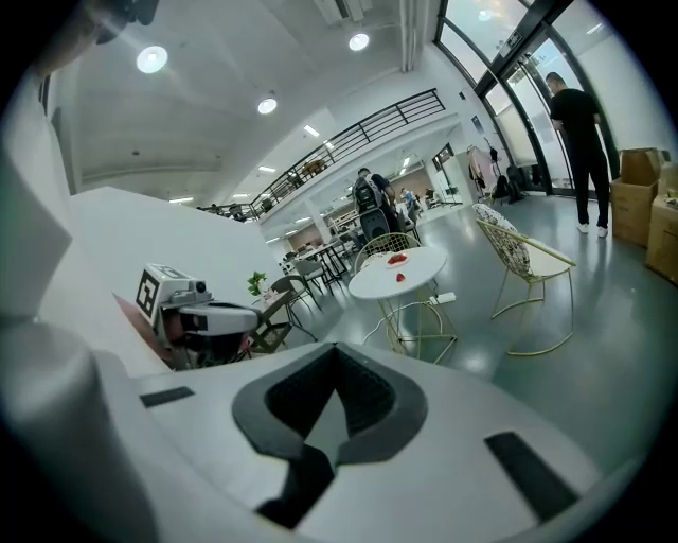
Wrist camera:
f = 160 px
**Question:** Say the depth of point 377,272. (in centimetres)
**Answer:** around 82.9 cm

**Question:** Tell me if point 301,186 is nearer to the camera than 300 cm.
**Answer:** no

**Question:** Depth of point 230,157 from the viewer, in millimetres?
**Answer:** around 4192 mm

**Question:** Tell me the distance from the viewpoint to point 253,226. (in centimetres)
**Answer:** around 392.9 cm

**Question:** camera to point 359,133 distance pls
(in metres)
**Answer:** around 3.873 m

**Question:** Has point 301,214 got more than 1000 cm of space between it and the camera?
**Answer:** no

